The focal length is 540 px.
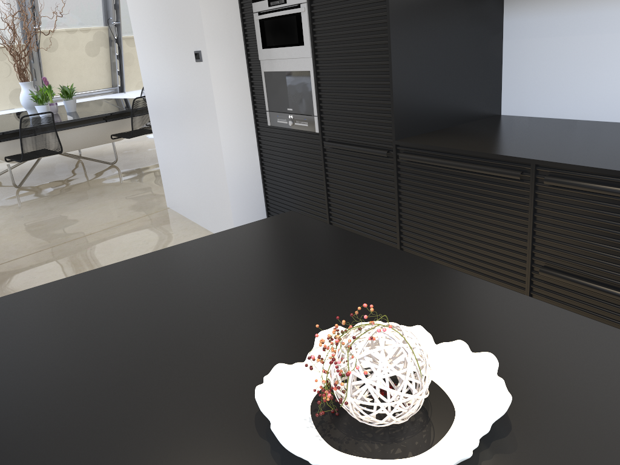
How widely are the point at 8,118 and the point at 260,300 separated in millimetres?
7270

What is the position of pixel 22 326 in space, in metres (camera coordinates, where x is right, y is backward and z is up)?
(-0.61, -1.13, -0.20)

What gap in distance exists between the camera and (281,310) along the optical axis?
1.09 metres

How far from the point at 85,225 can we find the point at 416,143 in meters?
3.38

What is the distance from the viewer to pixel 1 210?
220 inches

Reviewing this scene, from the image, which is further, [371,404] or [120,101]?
[120,101]

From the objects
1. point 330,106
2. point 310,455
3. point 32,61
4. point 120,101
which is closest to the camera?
point 310,455

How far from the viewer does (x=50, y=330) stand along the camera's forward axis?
110 centimetres

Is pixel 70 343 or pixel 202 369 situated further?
pixel 70 343

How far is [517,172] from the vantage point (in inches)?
82.5

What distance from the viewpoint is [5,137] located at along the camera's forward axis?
5.69 m

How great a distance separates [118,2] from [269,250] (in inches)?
378

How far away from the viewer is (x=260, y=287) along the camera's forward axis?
1.20 meters

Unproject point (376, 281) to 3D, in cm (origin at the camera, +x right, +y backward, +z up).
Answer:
(15, -117, -11)

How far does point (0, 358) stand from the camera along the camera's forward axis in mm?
1014

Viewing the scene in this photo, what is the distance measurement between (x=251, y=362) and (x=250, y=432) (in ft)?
0.58

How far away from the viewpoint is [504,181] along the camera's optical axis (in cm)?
218

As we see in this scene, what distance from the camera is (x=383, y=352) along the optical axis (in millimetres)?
699

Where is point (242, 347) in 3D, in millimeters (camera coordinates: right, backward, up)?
(-122, -969, -207)

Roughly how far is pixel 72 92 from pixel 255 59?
4.52 m

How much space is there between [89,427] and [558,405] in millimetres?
676

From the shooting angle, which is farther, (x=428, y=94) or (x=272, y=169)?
(x=272, y=169)

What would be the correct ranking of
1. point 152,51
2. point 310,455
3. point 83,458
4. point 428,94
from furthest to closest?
point 152,51
point 428,94
point 83,458
point 310,455
